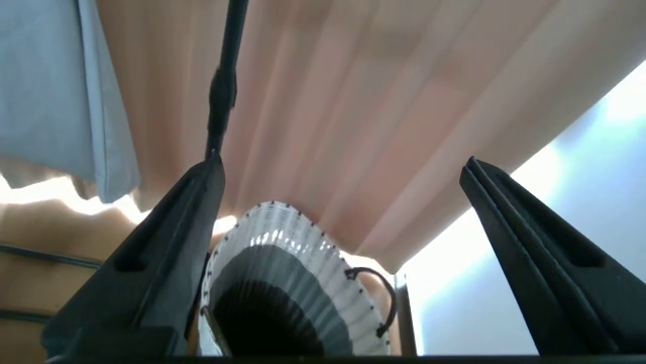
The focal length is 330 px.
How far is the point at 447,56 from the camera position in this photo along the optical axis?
2.131 feet

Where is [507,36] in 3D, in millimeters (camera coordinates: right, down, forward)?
(348, -279, 613)

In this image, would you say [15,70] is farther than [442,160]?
No

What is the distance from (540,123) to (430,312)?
62.0cm

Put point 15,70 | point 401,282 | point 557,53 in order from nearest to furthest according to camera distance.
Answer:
point 15,70 < point 557,53 < point 401,282

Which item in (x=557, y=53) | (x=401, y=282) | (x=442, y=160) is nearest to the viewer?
(x=557, y=53)

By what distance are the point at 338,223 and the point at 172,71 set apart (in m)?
0.653

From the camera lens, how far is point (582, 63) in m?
0.611

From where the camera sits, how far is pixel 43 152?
0.567 m

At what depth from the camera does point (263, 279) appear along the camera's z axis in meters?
0.888

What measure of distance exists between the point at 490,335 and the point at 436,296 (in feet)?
0.645

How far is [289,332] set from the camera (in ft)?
2.980

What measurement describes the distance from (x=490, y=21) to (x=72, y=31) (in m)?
0.691

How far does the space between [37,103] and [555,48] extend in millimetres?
898

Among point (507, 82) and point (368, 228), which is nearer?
point (507, 82)

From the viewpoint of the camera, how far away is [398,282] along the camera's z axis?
3.795 feet

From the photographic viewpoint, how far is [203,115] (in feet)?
2.587

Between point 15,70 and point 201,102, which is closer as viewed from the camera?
point 15,70

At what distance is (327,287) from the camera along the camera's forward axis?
0.803 meters

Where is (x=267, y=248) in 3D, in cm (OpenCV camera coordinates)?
(-13.4, 15.6, 80.8)

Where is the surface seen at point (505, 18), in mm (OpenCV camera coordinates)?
(331, -302, 589)

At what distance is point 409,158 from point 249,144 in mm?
415

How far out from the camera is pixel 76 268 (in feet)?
2.892
